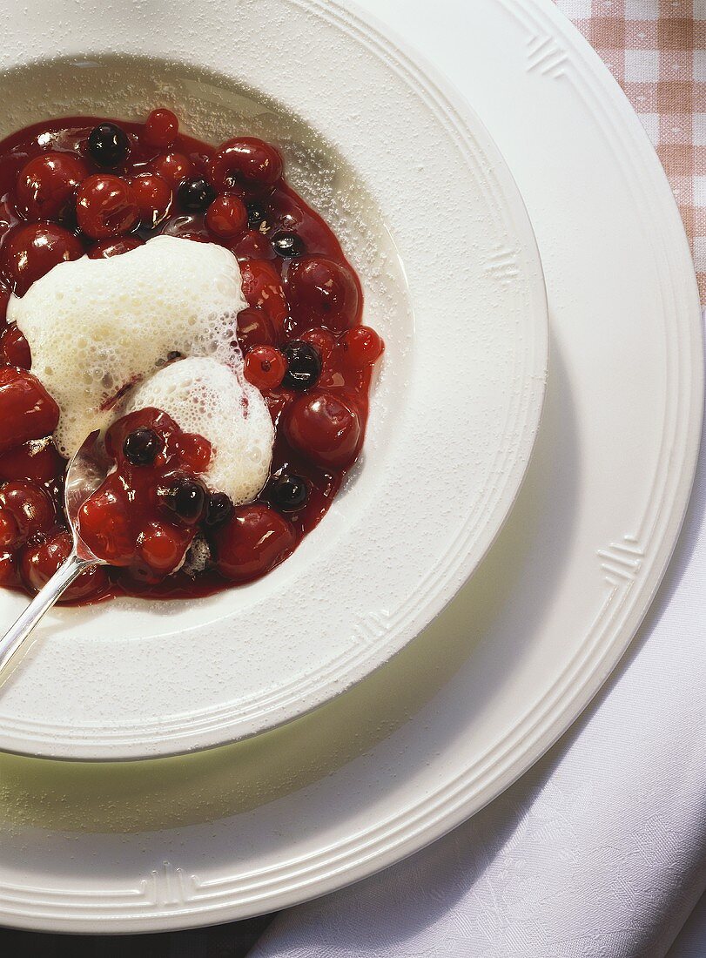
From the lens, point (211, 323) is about 34.9 cm away.
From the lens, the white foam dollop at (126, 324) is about 34.2 cm away.
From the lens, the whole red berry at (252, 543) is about 33.4 cm away.
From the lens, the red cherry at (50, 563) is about 33.5 cm away.
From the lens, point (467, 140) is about 33.4 cm away.
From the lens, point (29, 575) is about 33.7 cm away.
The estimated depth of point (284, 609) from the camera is 32.2 cm.
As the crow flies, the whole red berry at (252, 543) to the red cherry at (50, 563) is 5.0 cm.
